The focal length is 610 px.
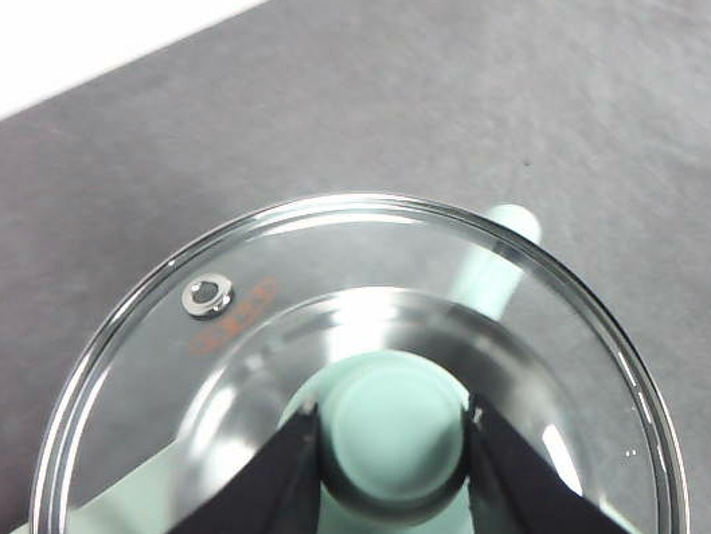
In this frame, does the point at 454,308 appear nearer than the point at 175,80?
Yes

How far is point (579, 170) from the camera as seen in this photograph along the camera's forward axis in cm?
48.6

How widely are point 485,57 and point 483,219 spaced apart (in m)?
0.402

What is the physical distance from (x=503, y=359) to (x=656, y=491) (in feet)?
0.169

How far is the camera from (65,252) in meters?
0.423

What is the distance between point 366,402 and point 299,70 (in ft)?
1.511

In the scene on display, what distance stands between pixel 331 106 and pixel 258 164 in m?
0.084

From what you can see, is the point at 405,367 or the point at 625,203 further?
the point at 625,203

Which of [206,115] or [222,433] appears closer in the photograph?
[222,433]

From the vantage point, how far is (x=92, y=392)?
0.163 metres

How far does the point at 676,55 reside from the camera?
0.564 m

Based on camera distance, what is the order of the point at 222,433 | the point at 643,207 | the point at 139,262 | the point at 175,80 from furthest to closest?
the point at 175,80 → the point at 643,207 → the point at 139,262 → the point at 222,433

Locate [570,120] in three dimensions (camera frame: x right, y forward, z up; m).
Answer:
(0.184, 0.514, 0.125)

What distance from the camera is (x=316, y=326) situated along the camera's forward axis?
0.596 feet

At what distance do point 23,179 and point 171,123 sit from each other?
11.1cm

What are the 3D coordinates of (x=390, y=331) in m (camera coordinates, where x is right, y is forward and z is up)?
(0.010, 0.181, -0.019)

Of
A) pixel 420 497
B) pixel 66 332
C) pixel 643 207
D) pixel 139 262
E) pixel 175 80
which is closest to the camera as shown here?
pixel 420 497

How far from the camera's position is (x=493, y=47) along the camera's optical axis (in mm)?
557

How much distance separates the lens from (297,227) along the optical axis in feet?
0.642

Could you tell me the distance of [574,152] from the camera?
0.495 meters

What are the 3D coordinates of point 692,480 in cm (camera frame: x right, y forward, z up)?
(20.6, 36.2, -13.1)

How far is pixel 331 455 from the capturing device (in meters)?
0.107

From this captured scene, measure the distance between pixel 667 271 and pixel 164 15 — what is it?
0.446 metres
